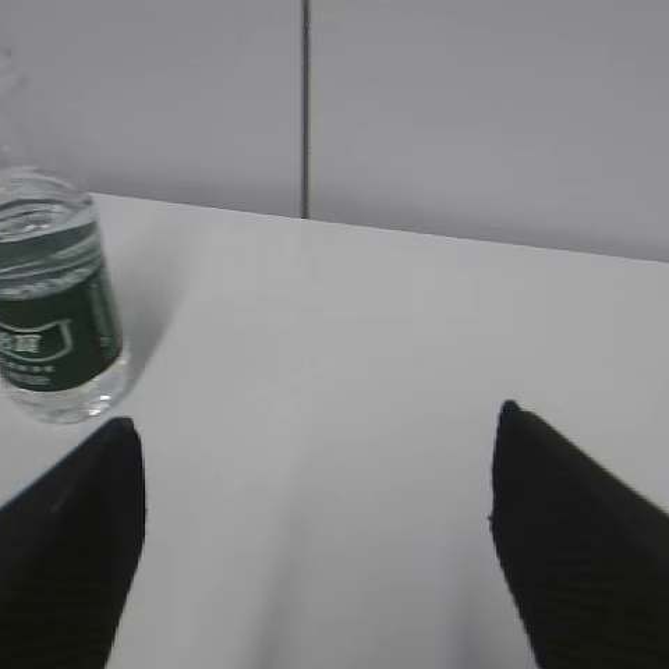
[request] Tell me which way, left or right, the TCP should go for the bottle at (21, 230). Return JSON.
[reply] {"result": "left"}
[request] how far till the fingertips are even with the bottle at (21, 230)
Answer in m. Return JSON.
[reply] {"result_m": 0.160}
